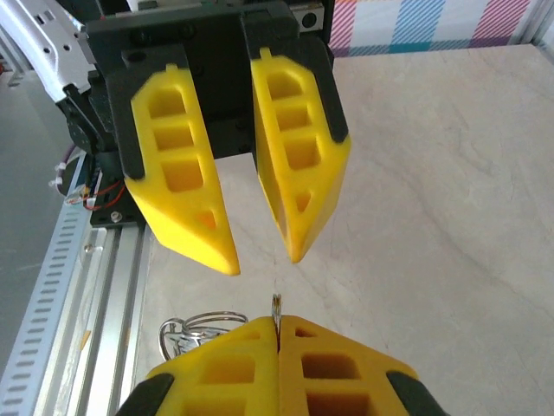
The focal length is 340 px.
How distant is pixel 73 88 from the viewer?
349mm

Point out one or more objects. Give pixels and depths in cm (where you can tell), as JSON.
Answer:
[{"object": "keys", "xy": [186, 334], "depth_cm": 34.4}, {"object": "thin metal keyring", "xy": [276, 303]}]

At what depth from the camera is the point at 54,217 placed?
1.465ft

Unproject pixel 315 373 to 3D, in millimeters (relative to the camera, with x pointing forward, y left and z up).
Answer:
(72, -9, -35)

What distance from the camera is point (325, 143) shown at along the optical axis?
0.105 metres

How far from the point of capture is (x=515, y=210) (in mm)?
437

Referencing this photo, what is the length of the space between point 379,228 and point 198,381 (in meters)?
0.392

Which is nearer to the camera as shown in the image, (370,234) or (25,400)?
(25,400)

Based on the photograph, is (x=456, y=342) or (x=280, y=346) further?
(x=456, y=342)

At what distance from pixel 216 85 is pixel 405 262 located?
336 millimetres

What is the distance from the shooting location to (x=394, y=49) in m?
0.720

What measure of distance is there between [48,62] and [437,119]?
0.532 metres

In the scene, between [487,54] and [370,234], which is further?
[487,54]

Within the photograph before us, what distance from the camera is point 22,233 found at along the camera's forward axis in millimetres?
433

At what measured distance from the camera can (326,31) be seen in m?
0.150

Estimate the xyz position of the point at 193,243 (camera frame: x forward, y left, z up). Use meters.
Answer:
(0.097, 0.023, -0.010)

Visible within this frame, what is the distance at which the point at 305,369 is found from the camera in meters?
0.071

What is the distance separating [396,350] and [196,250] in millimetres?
309
